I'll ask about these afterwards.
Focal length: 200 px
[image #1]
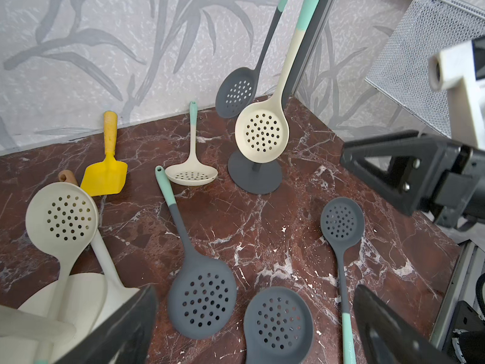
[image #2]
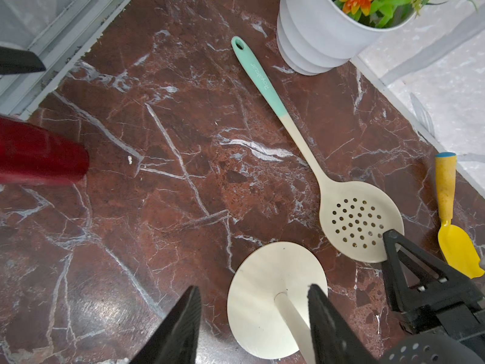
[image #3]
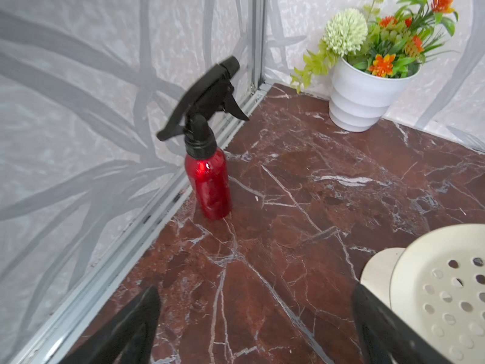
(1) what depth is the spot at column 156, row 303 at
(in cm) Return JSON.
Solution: {"estimate_cm": 9.9}
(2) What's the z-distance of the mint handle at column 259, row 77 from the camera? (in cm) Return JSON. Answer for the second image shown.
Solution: {"estimate_cm": 26.0}
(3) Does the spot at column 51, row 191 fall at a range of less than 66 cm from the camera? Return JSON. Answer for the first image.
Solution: {"estimate": true}
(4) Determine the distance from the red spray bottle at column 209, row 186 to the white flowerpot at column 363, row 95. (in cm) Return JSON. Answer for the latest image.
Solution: {"estimate_cm": 28.2}
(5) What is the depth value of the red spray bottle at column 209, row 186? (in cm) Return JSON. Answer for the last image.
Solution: {"estimate_cm": 24.0}
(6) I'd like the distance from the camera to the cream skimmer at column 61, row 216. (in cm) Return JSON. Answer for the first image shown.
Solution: {"estimate_cm": 33.4}
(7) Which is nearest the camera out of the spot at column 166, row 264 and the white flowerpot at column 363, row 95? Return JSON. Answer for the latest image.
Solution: {"estimate": "spot at column 166, row 264"}
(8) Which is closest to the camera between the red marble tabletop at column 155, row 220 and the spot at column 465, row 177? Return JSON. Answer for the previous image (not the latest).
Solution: {"estimate": "red marble tabletop at column 155, row 220"}
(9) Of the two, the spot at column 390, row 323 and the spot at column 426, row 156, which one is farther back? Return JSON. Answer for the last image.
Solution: {"estimate": "spot at column 426, row 156"}
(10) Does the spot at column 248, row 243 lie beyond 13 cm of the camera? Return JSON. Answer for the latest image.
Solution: {"estimate": true}
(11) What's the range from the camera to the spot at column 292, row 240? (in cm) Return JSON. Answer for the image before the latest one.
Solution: {"estimate_cm": 27.5}
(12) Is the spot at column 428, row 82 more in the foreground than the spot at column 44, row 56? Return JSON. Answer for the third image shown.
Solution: {"estimate": false}
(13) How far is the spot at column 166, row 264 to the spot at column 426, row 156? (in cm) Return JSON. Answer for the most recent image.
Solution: {"estimate_cm": 47.0}
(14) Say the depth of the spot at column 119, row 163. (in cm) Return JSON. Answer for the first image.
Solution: {"estimate_cm": 43.2}
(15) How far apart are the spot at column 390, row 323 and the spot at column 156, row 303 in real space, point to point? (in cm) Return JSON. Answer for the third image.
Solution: {"estimate_cm": 9.6}
